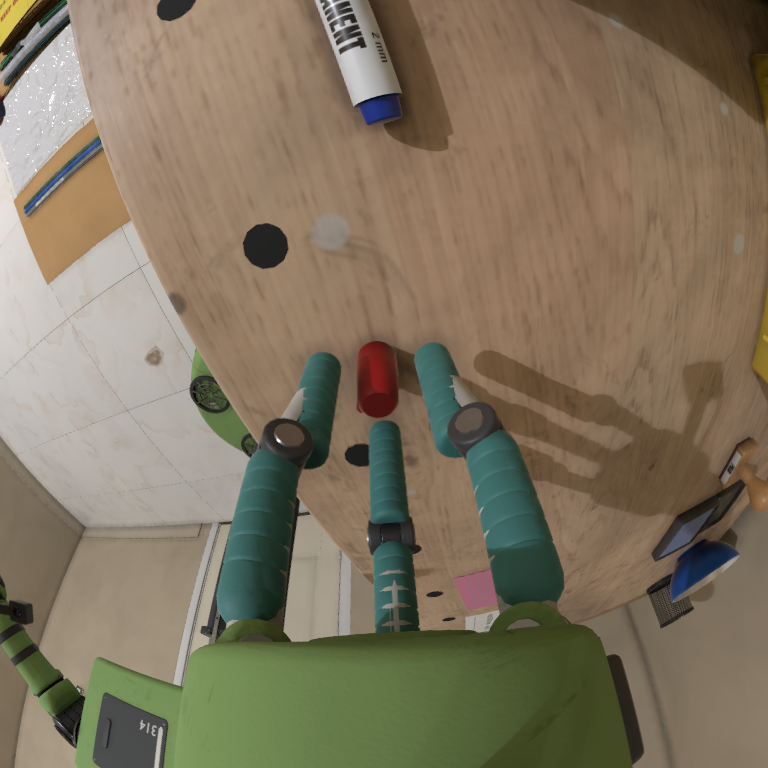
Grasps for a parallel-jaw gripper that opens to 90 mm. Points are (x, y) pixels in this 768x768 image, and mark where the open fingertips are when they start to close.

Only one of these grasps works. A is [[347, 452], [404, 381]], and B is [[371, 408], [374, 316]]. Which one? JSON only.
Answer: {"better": "B", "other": "finger_hits_object"}

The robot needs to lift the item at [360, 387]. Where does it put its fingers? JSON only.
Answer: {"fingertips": [[330, 367], [419, 365]]}

